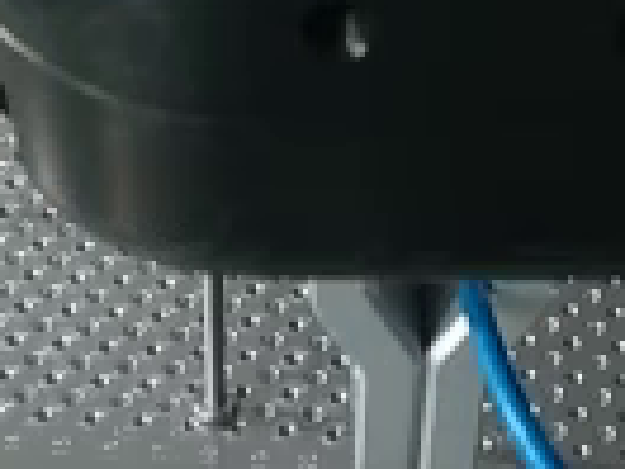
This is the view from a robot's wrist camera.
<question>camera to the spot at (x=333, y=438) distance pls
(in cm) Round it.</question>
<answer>58cm</answer>
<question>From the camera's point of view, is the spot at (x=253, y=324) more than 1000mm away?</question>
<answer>no</answer>
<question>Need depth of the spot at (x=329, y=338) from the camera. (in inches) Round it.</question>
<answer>24in</answer>
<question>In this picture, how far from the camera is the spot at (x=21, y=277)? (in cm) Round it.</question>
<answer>64cm</answer>
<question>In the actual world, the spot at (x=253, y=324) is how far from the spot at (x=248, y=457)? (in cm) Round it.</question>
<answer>7cm</answer>
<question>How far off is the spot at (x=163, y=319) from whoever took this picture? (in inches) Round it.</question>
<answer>25in</answer>
